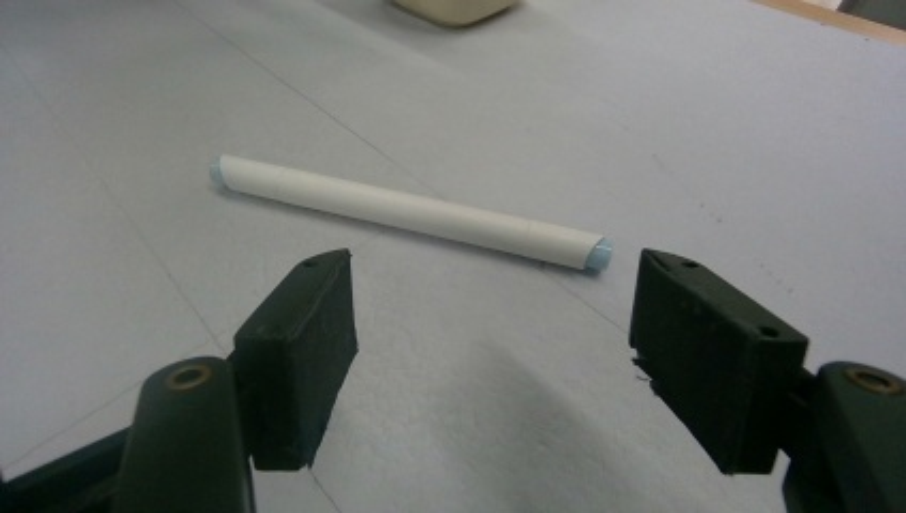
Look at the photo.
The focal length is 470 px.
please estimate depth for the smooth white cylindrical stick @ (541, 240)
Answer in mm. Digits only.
155
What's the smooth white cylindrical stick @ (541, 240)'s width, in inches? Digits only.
0.5
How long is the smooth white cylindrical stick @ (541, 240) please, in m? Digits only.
0.146
